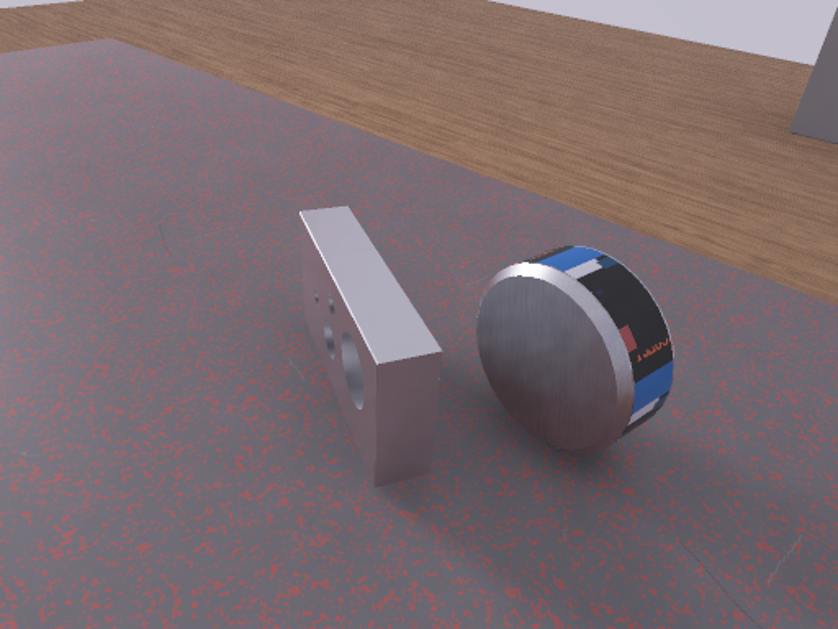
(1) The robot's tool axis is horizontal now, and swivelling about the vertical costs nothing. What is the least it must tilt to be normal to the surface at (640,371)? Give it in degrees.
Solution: 25
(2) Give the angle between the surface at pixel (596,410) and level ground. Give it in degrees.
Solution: 90
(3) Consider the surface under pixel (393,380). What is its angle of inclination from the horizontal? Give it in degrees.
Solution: 90
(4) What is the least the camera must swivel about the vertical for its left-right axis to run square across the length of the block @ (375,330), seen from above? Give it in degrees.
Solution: 23
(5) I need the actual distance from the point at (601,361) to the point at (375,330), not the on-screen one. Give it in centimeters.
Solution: 8.5
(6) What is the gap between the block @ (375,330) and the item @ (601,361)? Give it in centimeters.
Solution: 3.7
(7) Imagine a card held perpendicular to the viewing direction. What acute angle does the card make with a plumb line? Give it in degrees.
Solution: 35
